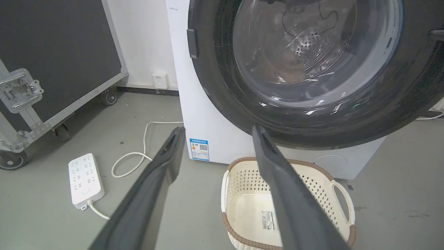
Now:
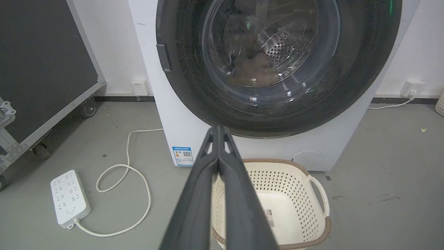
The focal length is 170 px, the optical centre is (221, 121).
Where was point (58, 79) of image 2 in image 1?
[85, 65]
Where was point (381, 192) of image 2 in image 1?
[407, 208]
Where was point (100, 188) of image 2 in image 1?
[115, 173]
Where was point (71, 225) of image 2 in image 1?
[85, 206]
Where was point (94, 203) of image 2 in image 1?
[108, 188]
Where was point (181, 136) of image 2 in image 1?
[199, 128]
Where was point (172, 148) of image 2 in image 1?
[190, 140]
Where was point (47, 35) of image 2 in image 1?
[78, 22]
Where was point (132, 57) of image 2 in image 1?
[155, 49]
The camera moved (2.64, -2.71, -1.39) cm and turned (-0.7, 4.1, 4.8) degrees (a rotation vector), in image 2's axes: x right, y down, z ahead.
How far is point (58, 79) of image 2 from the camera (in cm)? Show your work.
Match in image 1: (85, 65)
Lens distortion: too large to triangulate
Depth ≈ 79.6 cm
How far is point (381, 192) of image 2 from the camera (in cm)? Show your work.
Match in image 1: (407, 208)
Lens distortion: too large to triangulate
Depth ≈ 59.7 cm
